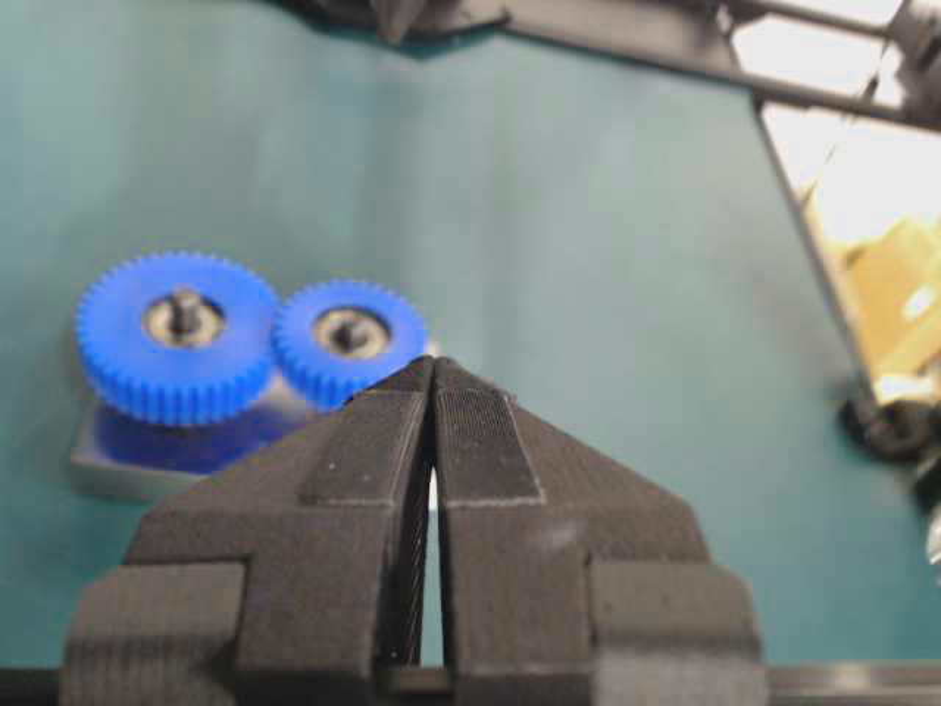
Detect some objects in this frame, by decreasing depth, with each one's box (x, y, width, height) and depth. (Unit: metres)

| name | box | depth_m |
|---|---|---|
| silver metal block | [71, 375, 248, 128] | 0.393 |
| blue plastic gear | [273, 279, 155, 131] | 0.376 |
| blue plastic gear | [76, 253, 202, 174] | 0.368 |

